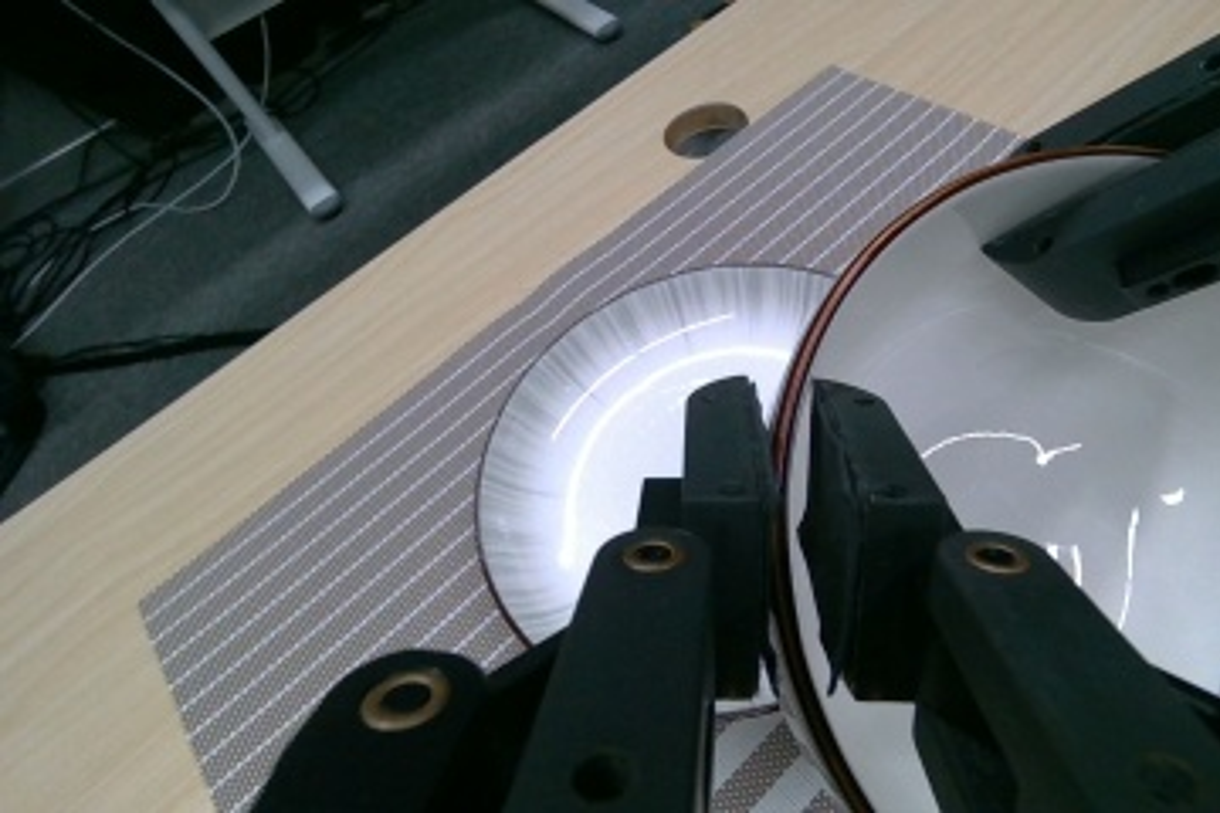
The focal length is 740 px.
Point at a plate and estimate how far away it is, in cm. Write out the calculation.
Position in the image: (577, 442)
Edge pixels: (485, 560), (768, 268)
Size in pixels = √((768 − 485)² + (560 − 268)²) = 407 px
True size ≈ 16.1 cm
Distance from the camera = focal length × true size / size in pixels = 740 × 16.1 / 407 = 29.3 cm
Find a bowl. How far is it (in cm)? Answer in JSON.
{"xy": [1150, 509], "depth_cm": 14.6}
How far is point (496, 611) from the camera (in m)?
0.282
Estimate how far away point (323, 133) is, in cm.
175.4
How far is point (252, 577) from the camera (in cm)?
31.3
